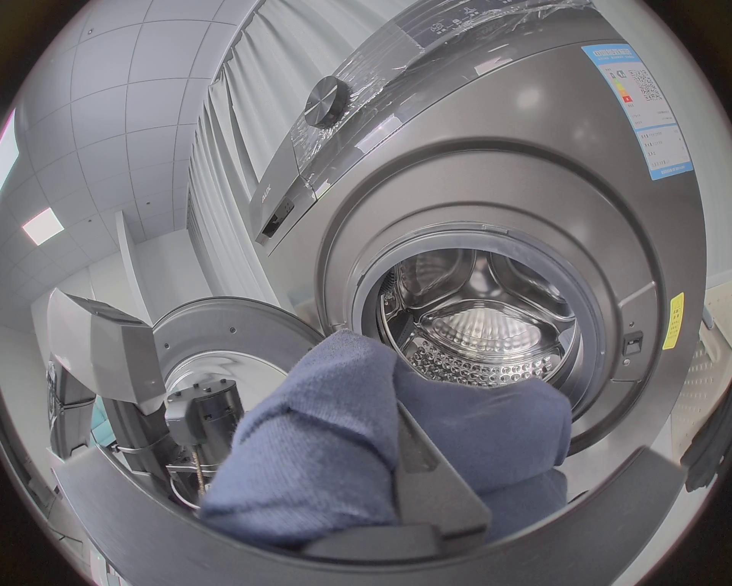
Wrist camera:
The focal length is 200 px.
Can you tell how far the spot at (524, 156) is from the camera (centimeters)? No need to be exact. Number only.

10

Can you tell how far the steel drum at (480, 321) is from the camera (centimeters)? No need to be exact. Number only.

48

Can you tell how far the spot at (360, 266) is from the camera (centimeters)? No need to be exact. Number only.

25

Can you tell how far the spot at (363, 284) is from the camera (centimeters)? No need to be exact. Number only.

25

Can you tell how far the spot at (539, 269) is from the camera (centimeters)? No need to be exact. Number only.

13

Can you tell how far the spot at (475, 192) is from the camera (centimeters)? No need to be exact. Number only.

14

